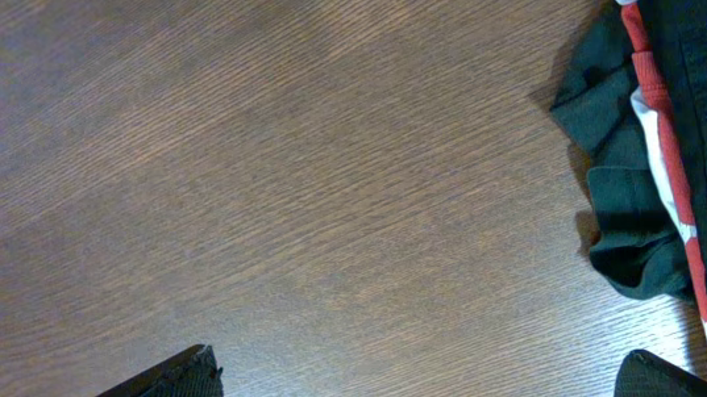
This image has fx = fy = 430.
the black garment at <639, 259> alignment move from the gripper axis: 12 centimetres right and 5 centimetres down.
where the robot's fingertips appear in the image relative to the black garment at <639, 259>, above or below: Below.
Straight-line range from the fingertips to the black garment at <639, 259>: 19 centimetres.
